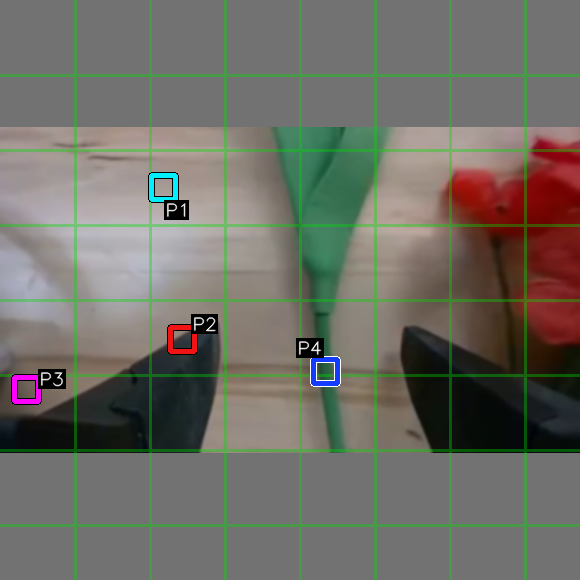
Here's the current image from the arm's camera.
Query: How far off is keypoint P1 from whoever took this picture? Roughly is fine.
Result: 11 centimeters
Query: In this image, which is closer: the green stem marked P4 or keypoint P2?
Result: keypoint P2
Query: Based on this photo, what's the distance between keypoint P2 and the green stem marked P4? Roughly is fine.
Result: 4 centimeters
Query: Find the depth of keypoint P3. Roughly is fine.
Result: 12 centimeters
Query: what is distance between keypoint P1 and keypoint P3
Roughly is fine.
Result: 8 centimeters
